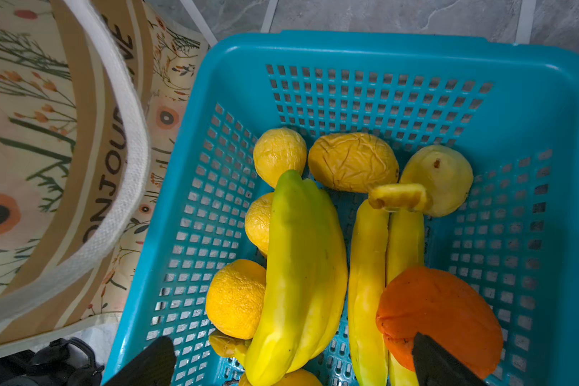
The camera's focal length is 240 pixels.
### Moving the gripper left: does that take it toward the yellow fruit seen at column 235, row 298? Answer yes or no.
Yes.

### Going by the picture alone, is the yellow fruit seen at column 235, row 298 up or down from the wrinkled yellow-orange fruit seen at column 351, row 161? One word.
Down.

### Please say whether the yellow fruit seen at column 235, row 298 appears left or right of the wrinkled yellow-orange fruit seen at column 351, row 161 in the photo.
Left.

